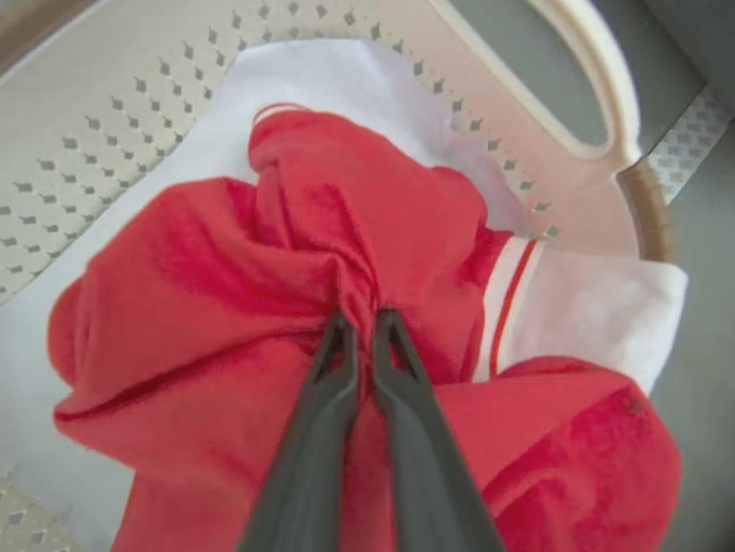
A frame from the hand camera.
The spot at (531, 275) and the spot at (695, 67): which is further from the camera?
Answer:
The spot at (695, 67)
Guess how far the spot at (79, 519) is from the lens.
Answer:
0.180 m
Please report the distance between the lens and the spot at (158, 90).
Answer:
0.186 m
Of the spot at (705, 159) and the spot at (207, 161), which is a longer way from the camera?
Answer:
The spot at (705, 159)
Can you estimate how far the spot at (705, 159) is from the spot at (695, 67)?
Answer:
0.084 m
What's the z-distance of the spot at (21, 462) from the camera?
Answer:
0.176 m
